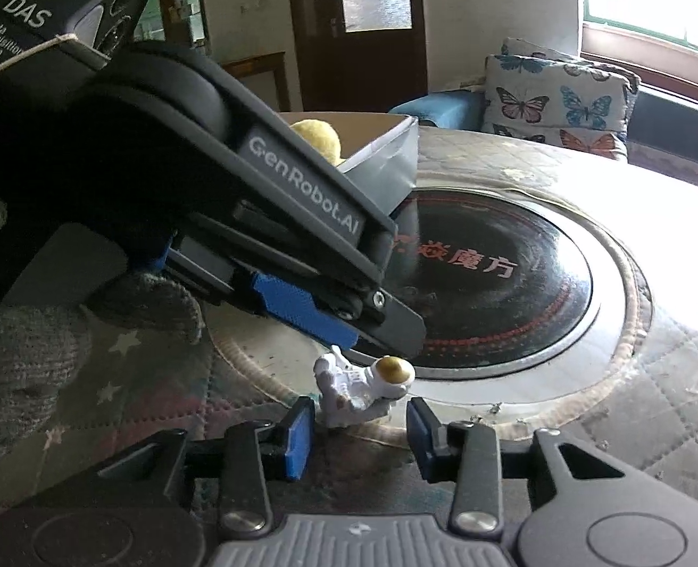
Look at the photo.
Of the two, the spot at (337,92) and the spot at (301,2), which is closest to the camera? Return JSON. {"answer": "spot at (301,2)"}
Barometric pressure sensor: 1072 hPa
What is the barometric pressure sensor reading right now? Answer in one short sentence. The barometric pressure sensor reads 1072 hPa.
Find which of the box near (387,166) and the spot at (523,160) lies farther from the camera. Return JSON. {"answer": "spot at (523,160)"}
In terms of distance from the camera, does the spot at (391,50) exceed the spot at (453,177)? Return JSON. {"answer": true}
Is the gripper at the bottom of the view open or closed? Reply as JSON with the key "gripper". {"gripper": "open"}
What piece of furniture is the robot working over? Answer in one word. Table
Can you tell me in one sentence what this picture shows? Two black grippers, one marked GenRobot.AI, are close to a small white astronaut figurine above a cloth-covered table with a round black glass panel in a home-like room.
